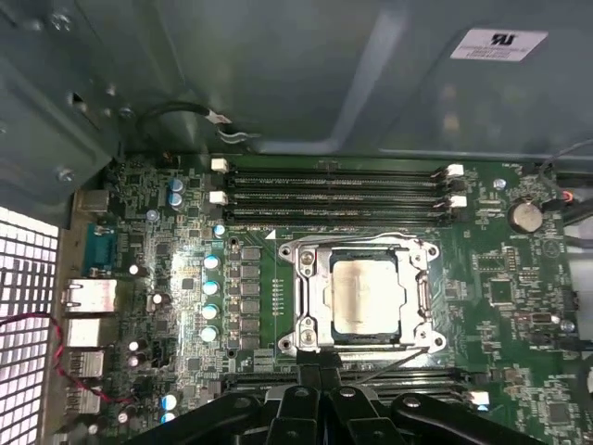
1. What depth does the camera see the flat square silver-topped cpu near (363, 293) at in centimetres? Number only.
22.2
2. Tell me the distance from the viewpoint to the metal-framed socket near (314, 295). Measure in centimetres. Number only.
22.2
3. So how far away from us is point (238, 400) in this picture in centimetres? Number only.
10.8
